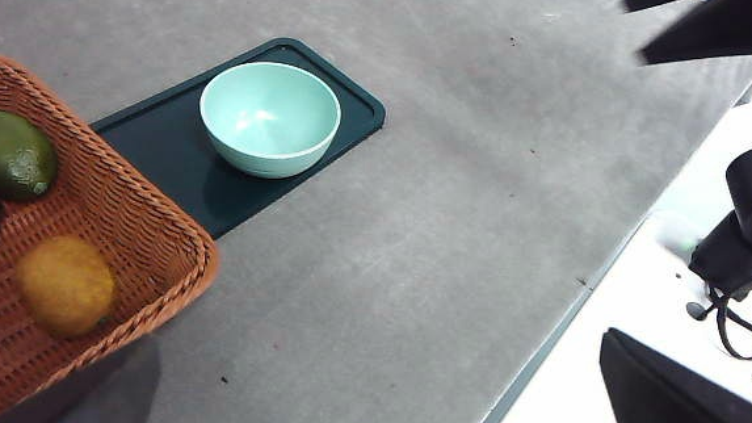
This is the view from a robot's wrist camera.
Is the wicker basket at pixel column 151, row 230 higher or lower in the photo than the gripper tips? higher
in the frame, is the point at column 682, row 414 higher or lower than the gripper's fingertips lower
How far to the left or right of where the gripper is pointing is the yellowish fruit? 20.5 centimeters left
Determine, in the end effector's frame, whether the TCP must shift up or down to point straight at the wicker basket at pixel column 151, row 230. down
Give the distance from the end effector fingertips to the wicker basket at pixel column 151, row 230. approx. 35.7 centimeters
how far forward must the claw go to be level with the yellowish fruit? approx. 23.9 centimeters
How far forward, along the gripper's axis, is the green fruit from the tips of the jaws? approx. 31.7 centimeters
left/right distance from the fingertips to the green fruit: 27.2 centimeters left
